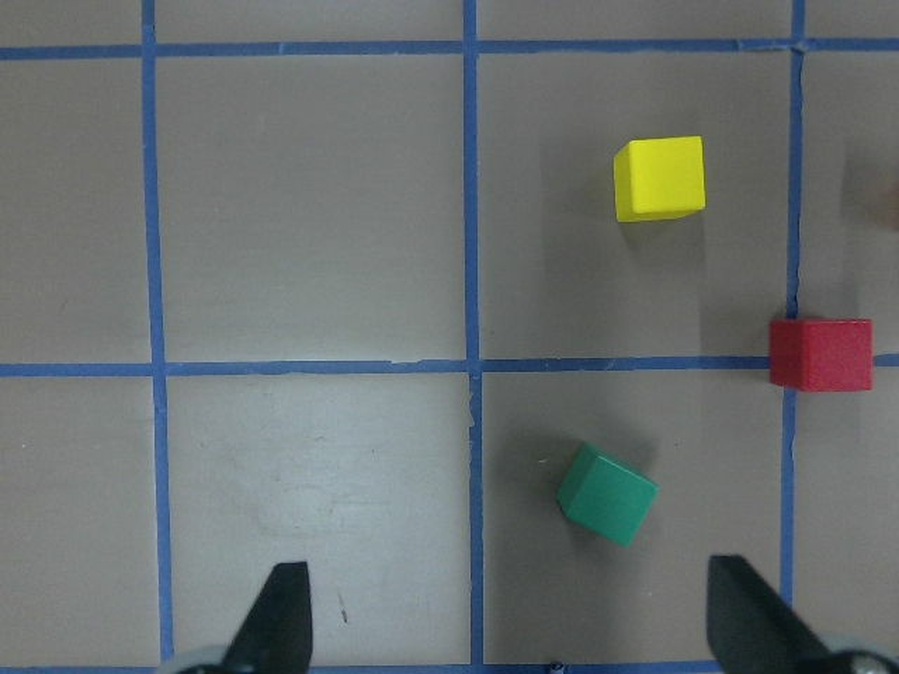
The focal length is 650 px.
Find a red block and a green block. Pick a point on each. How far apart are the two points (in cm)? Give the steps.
Red block: pixel (819, 354), depth ≈ 44.0 cm
Green block: pixel (604, 494), depth ≈ 44.4 cm
Offset across the image ≈ 17.3 cm
Depth offset = 44.4 − 44.0 = 0.4 cm
Straight-line distance = √(offset across the image² + depth offset²) = √(17.3² + 0.4²) = 17.3 cm
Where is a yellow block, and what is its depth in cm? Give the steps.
Pixel: (660, 172)
Edges: (615, 181), (702, 176)
Size in pixels = √((702 − 615)² + (181 − 176)²) = 87 px
Actual size ≈ 5.8 cm
Depth = focal length × actual size ÷ size in pixels = 650 × 5.8 ÷ 87 = 43.3 cm
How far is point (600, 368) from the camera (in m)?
0.49
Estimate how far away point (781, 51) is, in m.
0.48
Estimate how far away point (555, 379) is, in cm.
49.0
